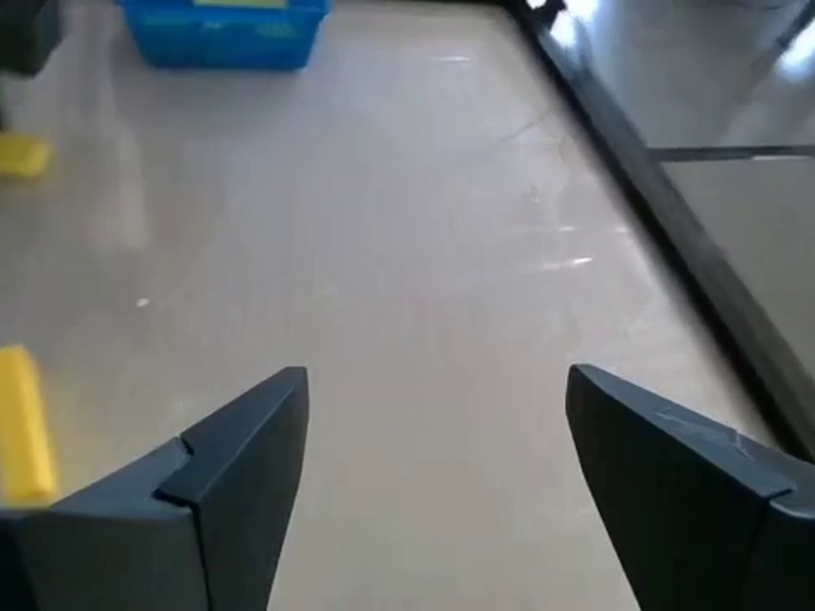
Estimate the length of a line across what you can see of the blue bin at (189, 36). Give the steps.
Actual size ≈ 13.2 cm
Edge pixels: (133, 34), (314, 34)
Apparent size = 314 − 133 = 181 px
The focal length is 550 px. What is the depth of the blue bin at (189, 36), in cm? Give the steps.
Depth = focal length × actual size / apparent size = 550 × 13.2 / 181 = 40.1 cm
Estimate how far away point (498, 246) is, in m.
0.388
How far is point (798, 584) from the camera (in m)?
0.055
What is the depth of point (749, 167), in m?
1.939
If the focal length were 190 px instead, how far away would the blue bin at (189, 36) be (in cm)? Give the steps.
Depth = focal length × actual size / apparent size = 190 × 13.2 / 181 = 13.9 cm
